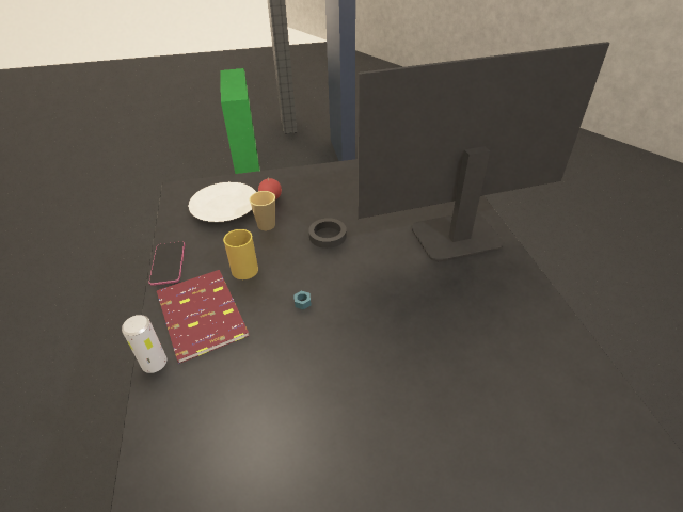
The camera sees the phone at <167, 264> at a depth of 4.0 ft.
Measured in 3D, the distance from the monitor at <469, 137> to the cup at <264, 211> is 1.9 ft.
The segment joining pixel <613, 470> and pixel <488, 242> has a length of 2.0 ft.
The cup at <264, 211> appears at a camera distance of 4.2 ft.
